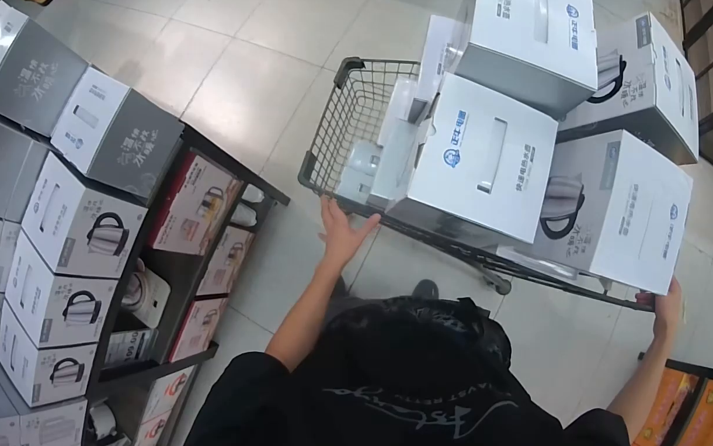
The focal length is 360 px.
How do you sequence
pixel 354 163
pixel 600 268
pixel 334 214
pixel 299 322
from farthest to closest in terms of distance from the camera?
pixel 354 163
pixel 334 214
pixel 299 322
pixel 600 268

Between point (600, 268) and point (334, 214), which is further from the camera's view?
point (334, 214)

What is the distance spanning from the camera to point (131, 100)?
1.825 feet

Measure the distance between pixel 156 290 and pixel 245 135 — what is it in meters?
0.93

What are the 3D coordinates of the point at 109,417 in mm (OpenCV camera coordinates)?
(-994, 819, 1038)

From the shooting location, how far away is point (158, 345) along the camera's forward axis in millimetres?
1084

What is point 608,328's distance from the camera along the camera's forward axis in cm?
132.4

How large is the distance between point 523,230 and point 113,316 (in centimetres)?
95.1

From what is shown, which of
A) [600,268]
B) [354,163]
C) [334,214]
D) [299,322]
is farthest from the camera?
[354,163]

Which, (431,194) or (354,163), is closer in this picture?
(431,194)

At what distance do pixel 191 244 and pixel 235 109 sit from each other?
3.363 feet

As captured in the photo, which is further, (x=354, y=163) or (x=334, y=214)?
(x=354, y=163)

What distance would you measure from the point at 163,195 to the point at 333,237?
1.500 feet

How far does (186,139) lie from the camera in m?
0.76

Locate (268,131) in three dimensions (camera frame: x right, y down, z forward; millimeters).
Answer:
(-437, -445, 1705)

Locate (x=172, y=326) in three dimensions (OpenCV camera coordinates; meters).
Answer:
(-0.640, 0.377, 1.104)

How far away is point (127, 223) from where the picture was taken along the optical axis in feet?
2.20

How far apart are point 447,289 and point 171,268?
109.0 cm

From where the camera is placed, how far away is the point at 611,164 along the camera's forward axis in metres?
0.36

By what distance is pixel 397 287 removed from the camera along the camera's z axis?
1443 mm

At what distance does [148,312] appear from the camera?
3.539 feet

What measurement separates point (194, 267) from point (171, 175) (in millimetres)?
406

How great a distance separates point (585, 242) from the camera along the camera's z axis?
38.4 centimetres
